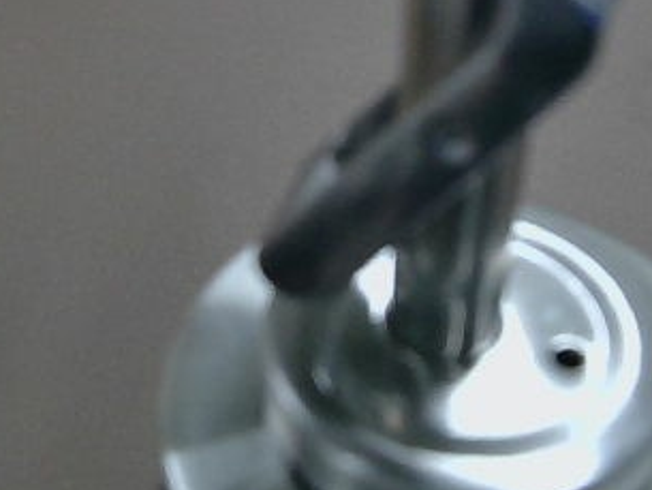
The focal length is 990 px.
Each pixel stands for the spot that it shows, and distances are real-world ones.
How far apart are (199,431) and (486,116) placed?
67 mm

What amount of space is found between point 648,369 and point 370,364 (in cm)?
4.0

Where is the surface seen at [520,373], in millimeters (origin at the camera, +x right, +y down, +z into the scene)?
(28, 18, 143)

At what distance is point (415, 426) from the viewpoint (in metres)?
0.139

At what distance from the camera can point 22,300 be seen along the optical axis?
0.274 metres

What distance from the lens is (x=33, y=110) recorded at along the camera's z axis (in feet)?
1.022

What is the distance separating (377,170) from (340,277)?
1.8 centimetres

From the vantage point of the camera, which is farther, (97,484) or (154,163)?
(154,163)

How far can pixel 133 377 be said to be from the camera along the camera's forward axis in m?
0.265

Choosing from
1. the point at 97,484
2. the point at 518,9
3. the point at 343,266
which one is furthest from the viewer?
the point at 97,484

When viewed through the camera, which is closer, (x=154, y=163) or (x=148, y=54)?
(x=154, y=163)

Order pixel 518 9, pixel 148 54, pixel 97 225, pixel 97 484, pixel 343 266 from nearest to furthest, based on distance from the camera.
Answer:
pixel 518 9 → pixel 343 266 → pixel 97 484 → pixel 97 225 → pixel 148 54

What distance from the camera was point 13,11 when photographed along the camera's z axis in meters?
0.334

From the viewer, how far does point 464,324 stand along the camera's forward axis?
141 millimetres

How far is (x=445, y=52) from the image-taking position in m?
0.115

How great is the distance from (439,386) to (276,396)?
2.4cm

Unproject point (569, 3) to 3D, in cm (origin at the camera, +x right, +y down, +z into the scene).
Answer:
(2.6, -2.6, 10.5)

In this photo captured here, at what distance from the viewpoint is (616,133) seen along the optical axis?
330 millimetres

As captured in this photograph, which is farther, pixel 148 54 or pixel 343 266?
pixel 148 54

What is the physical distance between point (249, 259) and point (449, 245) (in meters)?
0.054

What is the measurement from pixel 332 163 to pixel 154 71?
20.8 cm

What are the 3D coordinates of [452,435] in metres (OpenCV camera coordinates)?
(0.017, 0.026, 0.137)

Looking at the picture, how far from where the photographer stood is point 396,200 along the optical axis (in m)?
0.123
